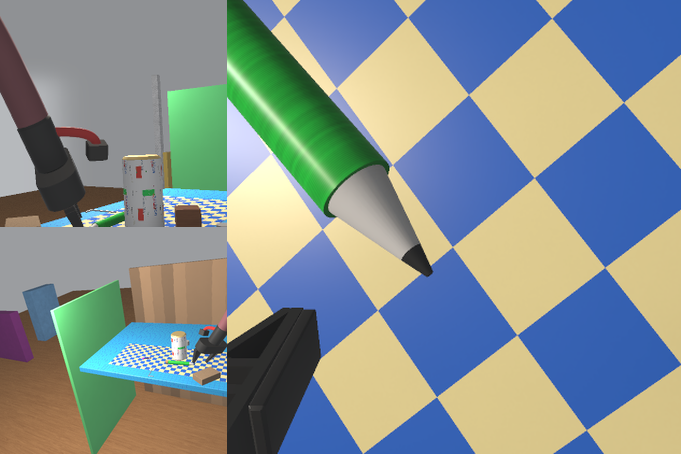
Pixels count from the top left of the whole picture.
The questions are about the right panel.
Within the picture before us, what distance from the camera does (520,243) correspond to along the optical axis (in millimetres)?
128

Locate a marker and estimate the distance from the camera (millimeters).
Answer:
(280, 103), 129 millimeters

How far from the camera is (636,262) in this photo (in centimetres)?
12.0

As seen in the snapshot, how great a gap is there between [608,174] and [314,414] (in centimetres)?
8.3

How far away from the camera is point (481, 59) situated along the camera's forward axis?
0.13 meters

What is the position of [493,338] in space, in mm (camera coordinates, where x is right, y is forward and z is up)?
(8, 130, -22)

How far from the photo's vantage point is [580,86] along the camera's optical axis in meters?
0.12

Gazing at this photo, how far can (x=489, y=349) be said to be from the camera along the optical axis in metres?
0.13

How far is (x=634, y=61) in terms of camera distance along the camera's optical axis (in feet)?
0.39

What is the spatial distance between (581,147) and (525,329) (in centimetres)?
3.7

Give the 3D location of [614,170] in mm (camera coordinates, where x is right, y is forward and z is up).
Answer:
(30, 121, 11)

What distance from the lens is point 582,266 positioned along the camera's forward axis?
123mm

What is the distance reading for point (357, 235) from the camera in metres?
0.14
